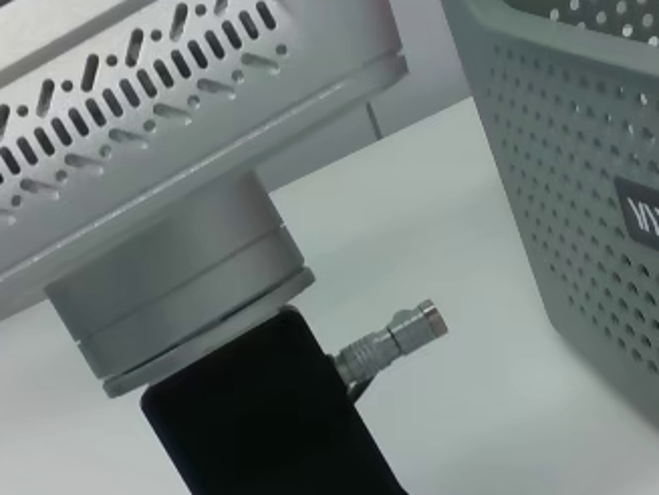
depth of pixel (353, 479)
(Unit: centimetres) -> 27.2 cm
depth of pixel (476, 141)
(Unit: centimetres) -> 72.9 cm
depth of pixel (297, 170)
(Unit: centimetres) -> 82.2 cm
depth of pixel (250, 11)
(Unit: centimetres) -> 23.1 cm
